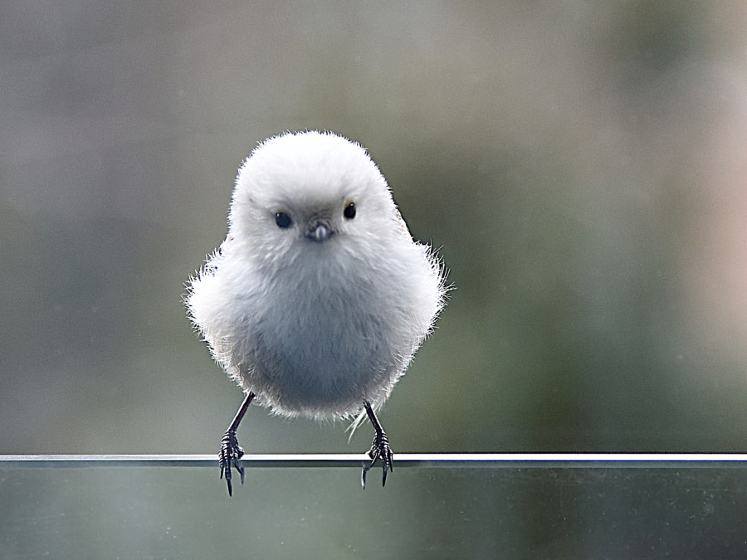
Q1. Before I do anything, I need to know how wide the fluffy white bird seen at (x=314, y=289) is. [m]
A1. about 0.052 metres

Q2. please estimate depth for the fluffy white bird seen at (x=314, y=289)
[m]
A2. about 0.308 metres

